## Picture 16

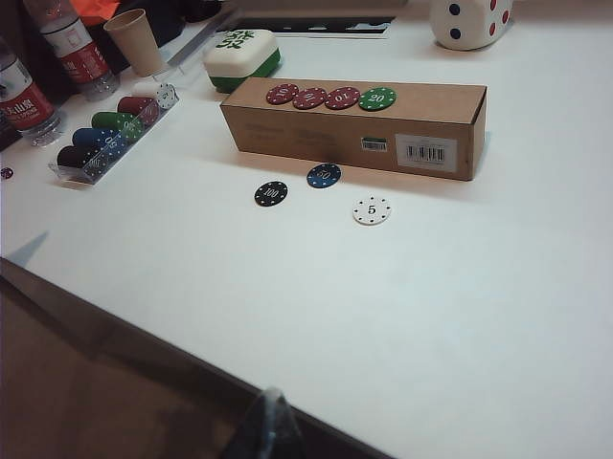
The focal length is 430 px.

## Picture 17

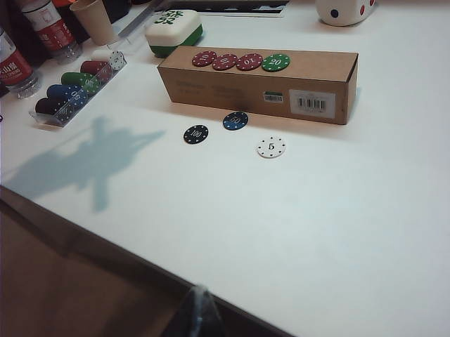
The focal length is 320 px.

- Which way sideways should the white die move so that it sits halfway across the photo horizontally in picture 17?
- Left
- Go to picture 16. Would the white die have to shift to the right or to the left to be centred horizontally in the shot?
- Left
